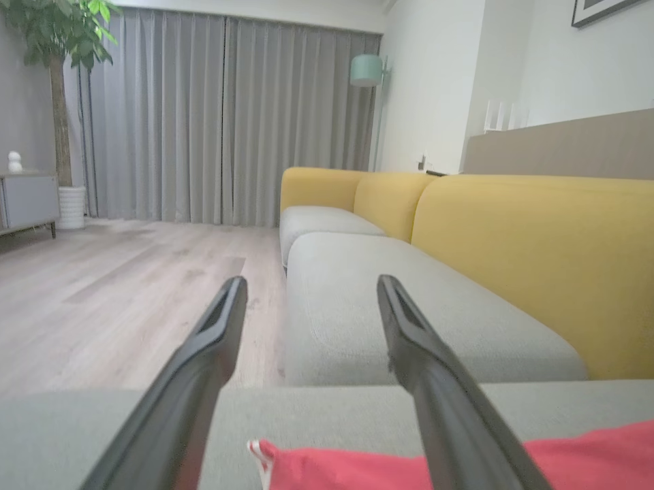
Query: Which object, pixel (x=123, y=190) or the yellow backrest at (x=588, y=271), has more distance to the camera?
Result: pixel (x=123, y=190)
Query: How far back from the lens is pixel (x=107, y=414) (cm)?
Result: around 32.6 centimeters
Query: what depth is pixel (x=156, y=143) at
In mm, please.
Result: around 3299 millimeters
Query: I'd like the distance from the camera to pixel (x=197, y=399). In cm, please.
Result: around 6.3 centimeters
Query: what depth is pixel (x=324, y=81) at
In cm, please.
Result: around 345.6 centimeters
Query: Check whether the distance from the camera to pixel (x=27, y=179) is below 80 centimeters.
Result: no
